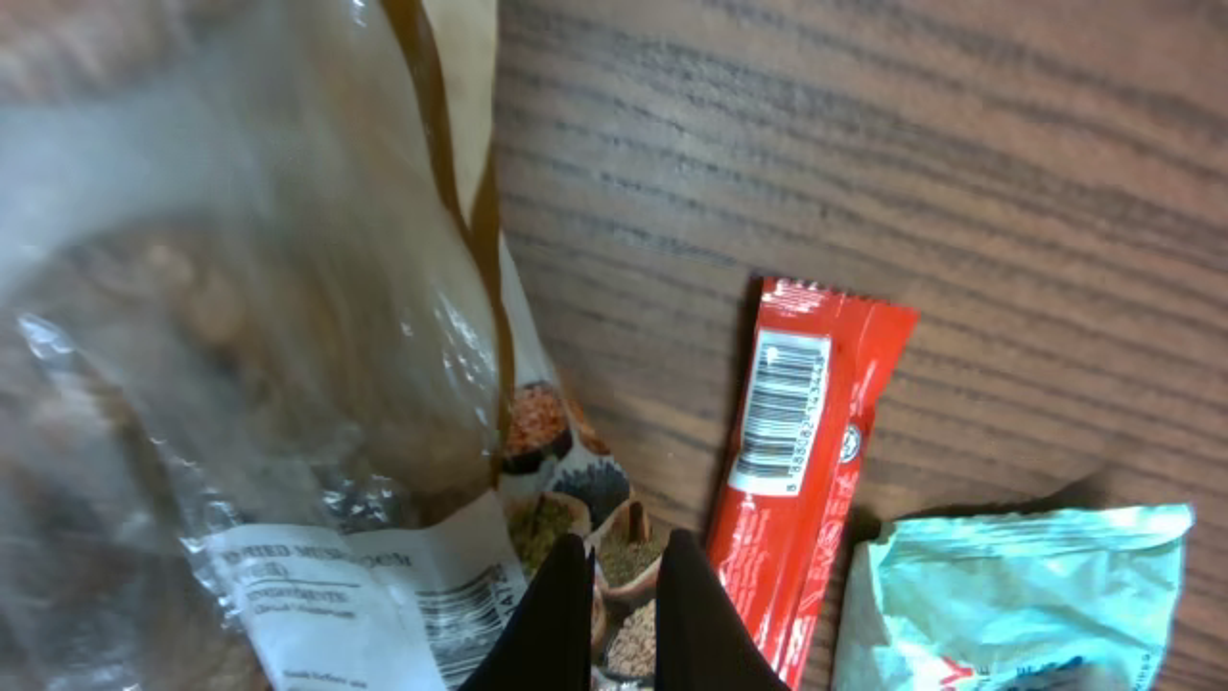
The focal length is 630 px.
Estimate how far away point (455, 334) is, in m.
0.101
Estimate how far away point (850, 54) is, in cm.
11.6
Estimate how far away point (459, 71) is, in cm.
10.0
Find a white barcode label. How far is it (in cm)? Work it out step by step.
Position in the image: (787, 394)
Edge pixels: (766, 494), (798, 336)
Apparent size = √((798 - 766)² + (494 - 336)²) = 161 px
Real size ≈ 3.2 cm
Depth = focal length × real size / apparent size = 630 × 3.2 / 161 = 12.5 cm
